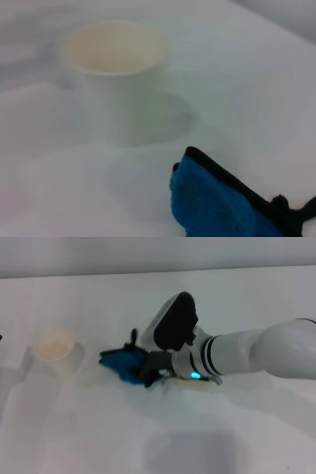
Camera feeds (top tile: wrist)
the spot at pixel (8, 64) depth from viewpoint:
0.336m
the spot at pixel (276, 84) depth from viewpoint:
0.316m
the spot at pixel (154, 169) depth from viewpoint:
0.237m
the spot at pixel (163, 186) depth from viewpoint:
0.226m
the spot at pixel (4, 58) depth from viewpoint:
0.343m
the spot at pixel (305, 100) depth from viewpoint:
0.296m
